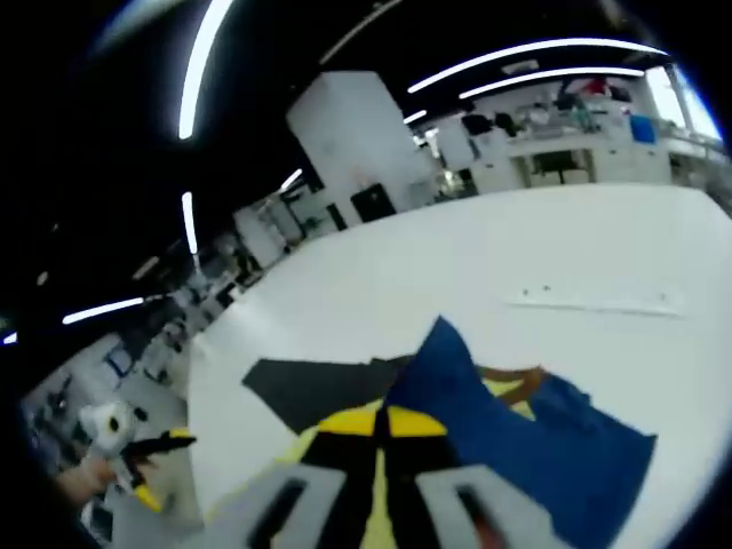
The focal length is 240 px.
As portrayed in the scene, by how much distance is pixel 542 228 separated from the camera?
0.438 m

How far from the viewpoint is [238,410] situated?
0.407m

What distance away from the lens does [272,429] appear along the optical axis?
1.061ft

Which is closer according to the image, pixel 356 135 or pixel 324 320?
pixel 324 320

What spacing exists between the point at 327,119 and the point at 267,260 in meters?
3.715

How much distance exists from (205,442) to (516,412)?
57.1cm

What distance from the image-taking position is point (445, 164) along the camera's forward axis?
2081 millimetres

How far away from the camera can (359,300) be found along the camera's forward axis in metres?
0.564

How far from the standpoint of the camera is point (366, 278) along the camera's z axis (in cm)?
66.3

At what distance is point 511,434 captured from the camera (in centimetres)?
16.0

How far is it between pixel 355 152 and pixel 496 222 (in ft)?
7.869

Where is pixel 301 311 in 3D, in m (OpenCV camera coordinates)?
(-0.223, 0.047, 0.693)

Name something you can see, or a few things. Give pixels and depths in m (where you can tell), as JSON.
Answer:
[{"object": "thin pale strip", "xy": [596, 307]}, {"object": "brown-trimmed collar", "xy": [518, 381], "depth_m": 0.211}]

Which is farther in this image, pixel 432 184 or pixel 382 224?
pixel 432 184

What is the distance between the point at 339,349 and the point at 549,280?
0.387 metres

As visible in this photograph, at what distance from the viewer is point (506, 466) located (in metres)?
0.136

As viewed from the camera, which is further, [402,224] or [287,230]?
[287,230]

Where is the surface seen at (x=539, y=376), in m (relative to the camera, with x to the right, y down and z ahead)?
(0.170, 0.084, 0.198)
